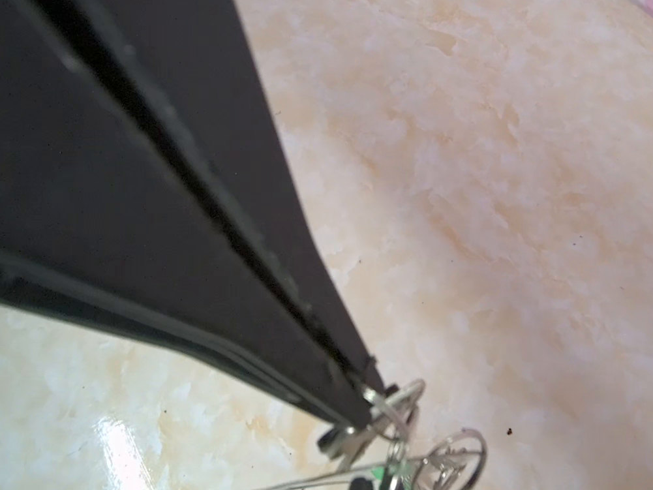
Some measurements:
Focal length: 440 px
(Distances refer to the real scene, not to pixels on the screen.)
How far is the spot at pixel (377, 62) away from the spot at pixel (589, 363)?
My estimate is 32.7 cm.
How far is the spot at pixel (386, 62) away from the spot at pixel (136, 394)?
My estimate is 35.8 cm.
How far is the spot at pixel (627, 374) away from the spot at pixel (479, 71)?
My estimate is 29.5 cm.
Estimate how far from the lens the spot at pixel (479, 71) is.
43.4 cm or so.
the depth at the spot at pixel (589, 363)?
Maybe 29.7 cm.
Tell me how far into the scene the spot at pixel (386, 62) sits, measured from the camera.
About 44.9 cm from the camera.
How much distance separates the camera from the spot at pixel (627, 374)?
The depth is 29.0 cm.
Is the spot at pixel (294, 380) more in the foreground than the spot at pixel (136, 394)? Answer yes or no.
yes
